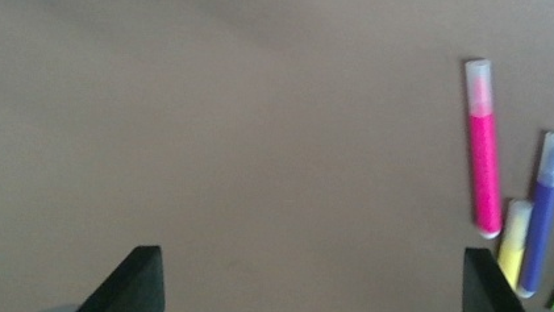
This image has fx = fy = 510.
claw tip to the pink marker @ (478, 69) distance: 20 cm
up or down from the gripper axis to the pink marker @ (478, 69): up
